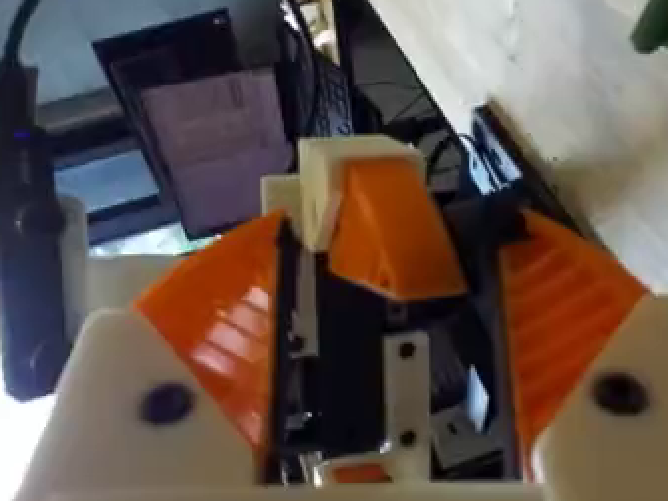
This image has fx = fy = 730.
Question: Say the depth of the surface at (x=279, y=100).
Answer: roughly 1224 millimetres

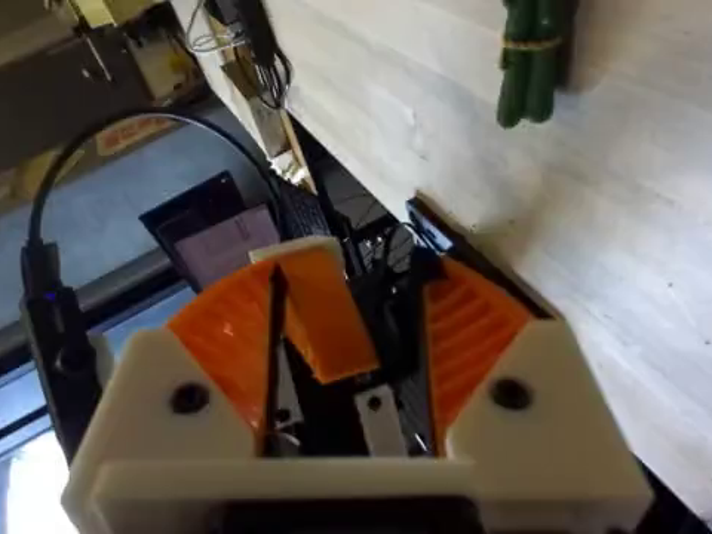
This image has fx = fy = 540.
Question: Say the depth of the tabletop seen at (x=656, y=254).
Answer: roughly 265 millimetres

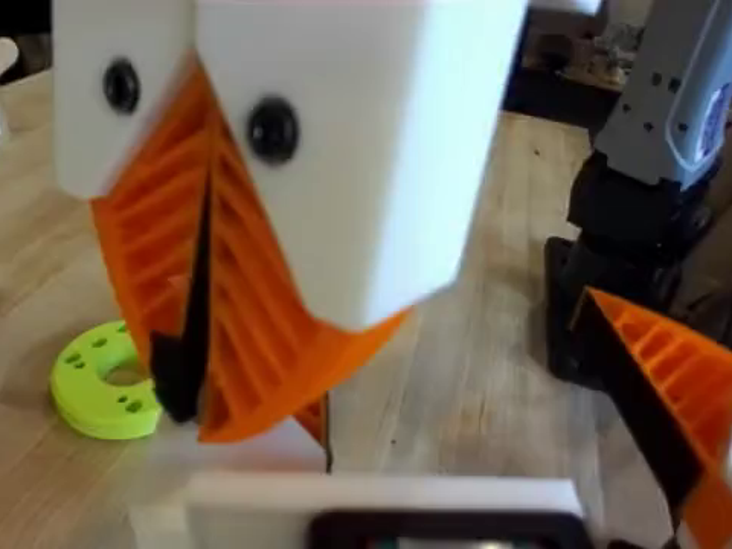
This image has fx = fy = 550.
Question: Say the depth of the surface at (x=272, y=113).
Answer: roughly 86 millimetres

